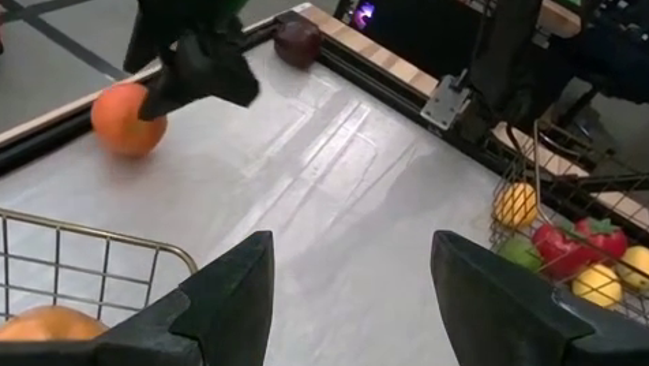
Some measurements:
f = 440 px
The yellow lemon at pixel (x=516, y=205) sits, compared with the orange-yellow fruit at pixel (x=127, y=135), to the right in the photo.
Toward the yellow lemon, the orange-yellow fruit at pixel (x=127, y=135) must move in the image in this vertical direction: down.
